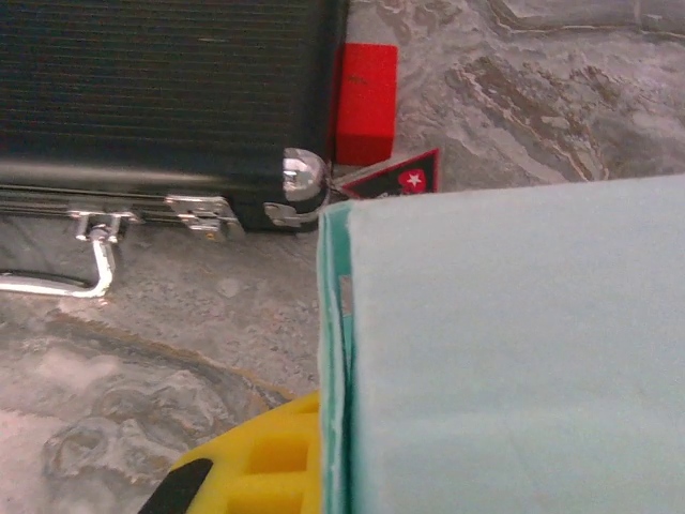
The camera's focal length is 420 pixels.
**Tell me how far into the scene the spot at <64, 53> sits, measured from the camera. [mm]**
180

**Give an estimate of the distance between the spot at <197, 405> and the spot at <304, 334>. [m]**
0.06

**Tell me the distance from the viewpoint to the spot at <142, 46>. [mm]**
181

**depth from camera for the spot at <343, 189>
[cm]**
22

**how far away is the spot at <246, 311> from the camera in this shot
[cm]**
21

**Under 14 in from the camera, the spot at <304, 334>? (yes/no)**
Yes.

